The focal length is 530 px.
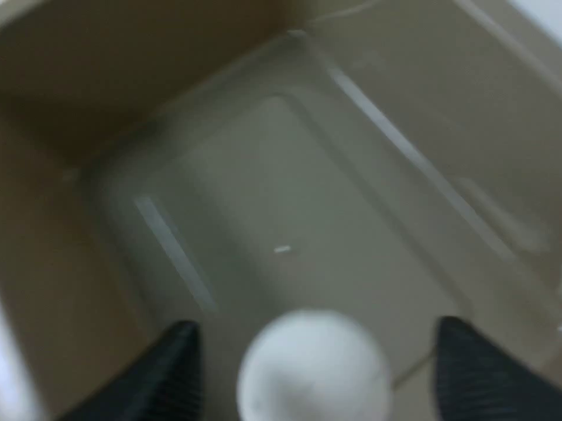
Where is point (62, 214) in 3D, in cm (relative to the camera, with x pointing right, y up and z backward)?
(-11.1, -0.2, -27.7)

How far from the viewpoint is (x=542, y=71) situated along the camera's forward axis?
0.200 meters

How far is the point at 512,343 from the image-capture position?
24.2cm

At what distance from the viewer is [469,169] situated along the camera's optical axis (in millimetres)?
272

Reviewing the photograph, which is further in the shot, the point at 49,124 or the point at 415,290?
the point at 49,124

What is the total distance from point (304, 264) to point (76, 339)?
0.376 ft

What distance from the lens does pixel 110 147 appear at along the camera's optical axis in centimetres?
32.5

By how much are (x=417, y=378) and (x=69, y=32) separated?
0.240 meters

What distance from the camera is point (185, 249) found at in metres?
0.289

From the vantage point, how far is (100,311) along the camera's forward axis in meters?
0.245

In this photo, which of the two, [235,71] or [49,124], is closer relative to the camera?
[49,124]

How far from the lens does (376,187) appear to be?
0.943ft

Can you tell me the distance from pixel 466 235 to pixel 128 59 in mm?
206

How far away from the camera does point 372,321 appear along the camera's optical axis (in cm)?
25.8

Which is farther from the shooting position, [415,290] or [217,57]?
[217,57]

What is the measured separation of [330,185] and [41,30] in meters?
0.163

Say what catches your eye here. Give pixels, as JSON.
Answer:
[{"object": "white ball", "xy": [313, 365]}]

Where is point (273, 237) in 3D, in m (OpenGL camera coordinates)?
(-0.004, -0.015, -0.285)
